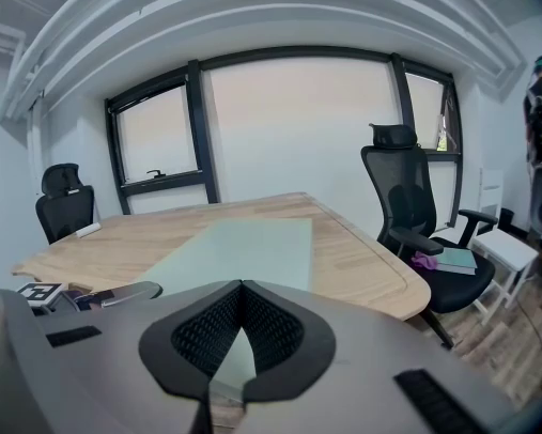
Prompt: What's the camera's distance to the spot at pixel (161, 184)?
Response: Roughly 1.039 metres.

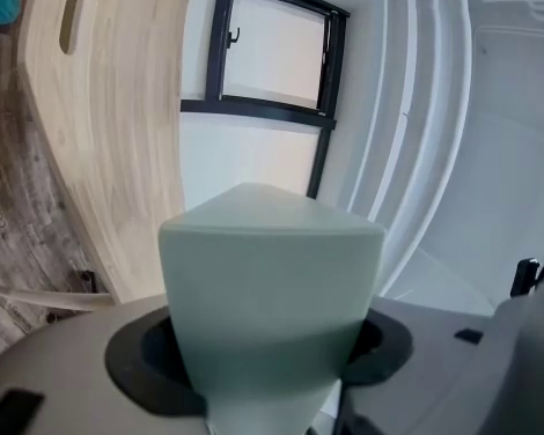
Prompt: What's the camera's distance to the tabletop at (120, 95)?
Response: Roughly 0.192 metres.

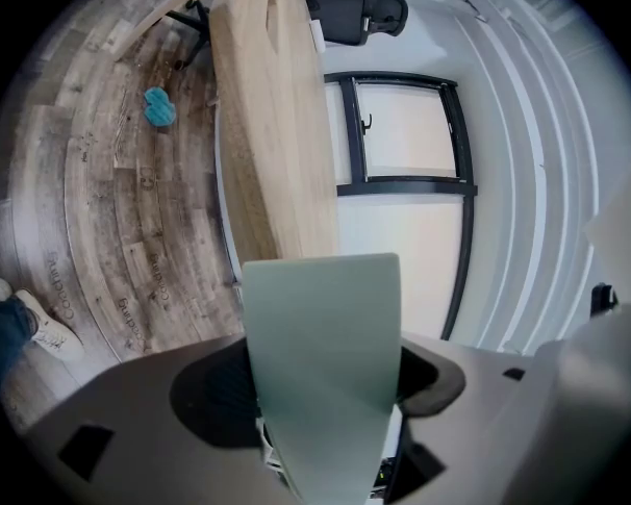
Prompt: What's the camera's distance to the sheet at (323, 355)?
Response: Roughly 0.064 metres.

